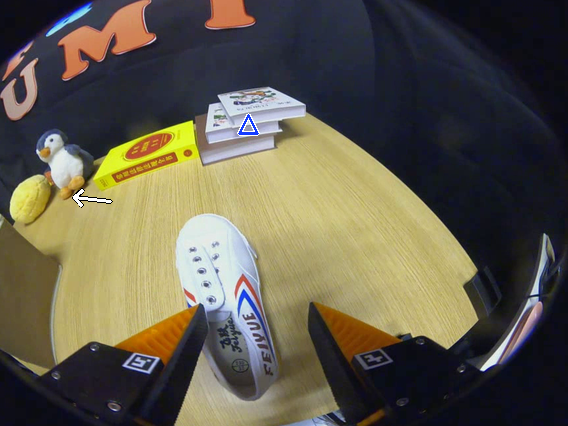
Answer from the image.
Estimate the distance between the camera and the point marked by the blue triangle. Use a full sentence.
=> The camera sees the point marked by the blue triangle at a depth of 39.4 cm.
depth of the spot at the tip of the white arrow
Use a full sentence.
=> The estimated depth of the spot at the tip of the white arrow from the camera is 36.4 cm.
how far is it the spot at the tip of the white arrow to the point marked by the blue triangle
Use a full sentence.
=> The segment joining the spot at the tip of the white arrow and the point marked by the blue triangle has a length of 49.3 cm.
